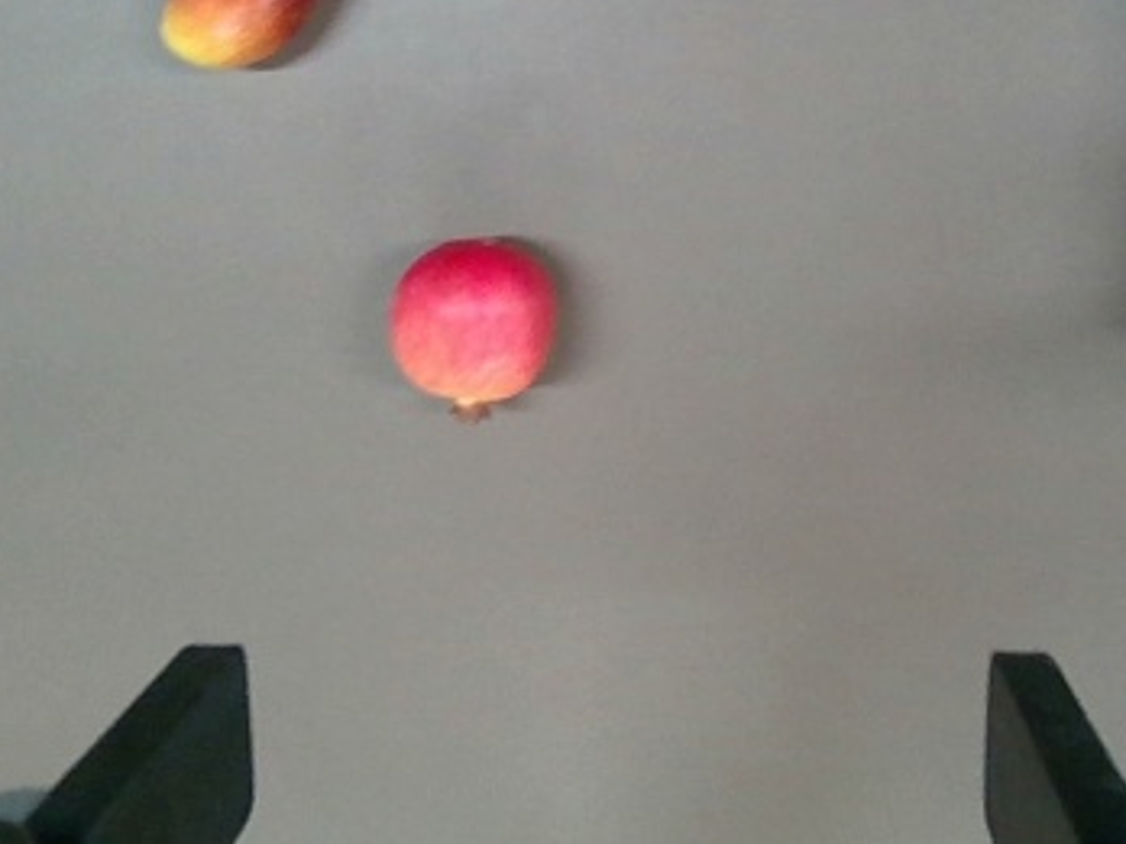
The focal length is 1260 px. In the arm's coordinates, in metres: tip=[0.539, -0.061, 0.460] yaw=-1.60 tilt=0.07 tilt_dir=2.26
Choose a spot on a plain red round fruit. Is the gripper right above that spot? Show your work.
Plain red round fruit: pixel (474, 308)
Where the gripper would land: (727, 241)
Offset right in the picture ≈ -0.113 m
Offset up in the picture ≈ -0.020 m
Picture right, in the arm's axes = (cos(yaw), sin(yaw)) = (cos(-1.60), sin(-1.60)) = (-0.029, -1.000)
Picture up, in the arm's axes = (-sin(yaw), cos(yaw)) = (1.000, -0.029)
Move = offset right × picture right + offset up × picture up = -0.113 × (-0.029, -1.000) + (-0.020) × (1.000, -0.029) = (-0.017, 0.114) m
Target = tip + move = (0.539, -0.061) + (-0.017, 0.114) = (0.522, 0.053) m
Length of the move = √((-0.017)² + 0.114²) = 0.115 m
Lined up (within 0.02 m)? 0.115 ≥ 0.02, so no
